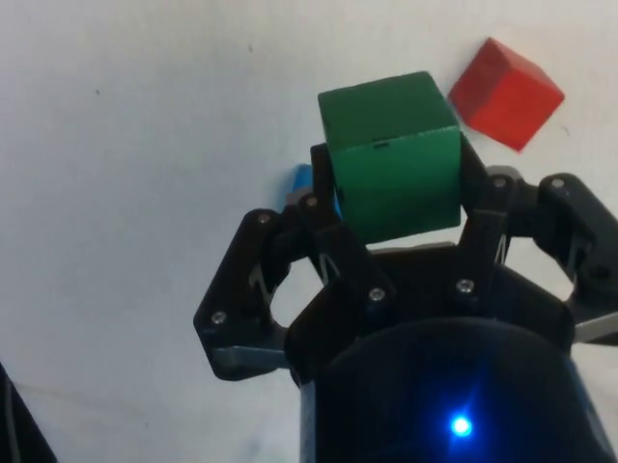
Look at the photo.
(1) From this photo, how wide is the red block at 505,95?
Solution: About 6.8 cm, judging by the image.
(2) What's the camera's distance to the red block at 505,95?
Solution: It's about 39.4 cm away.
